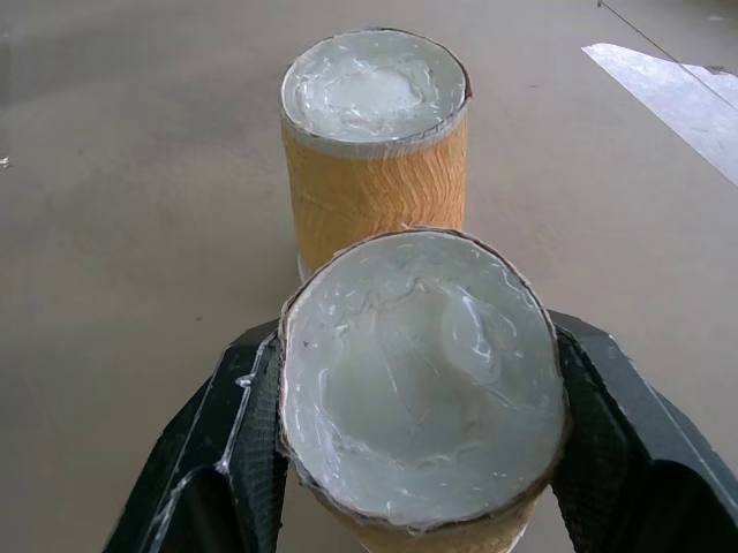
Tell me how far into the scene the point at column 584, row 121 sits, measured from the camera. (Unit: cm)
21.9 cm
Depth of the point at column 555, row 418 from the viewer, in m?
0.073 m
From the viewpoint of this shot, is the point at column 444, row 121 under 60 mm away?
no
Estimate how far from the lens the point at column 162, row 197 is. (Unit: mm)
214 mm
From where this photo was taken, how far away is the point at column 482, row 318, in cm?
8.5 cm
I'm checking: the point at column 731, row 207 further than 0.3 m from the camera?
no
